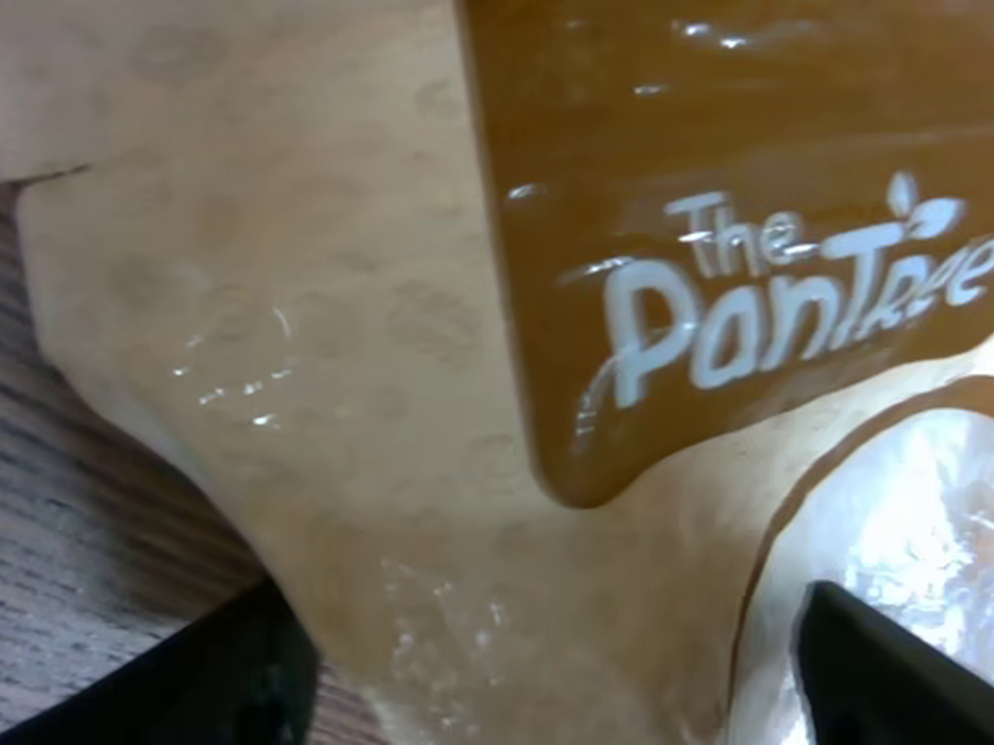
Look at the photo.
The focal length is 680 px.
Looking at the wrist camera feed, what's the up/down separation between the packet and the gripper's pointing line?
3.8 centimeters up
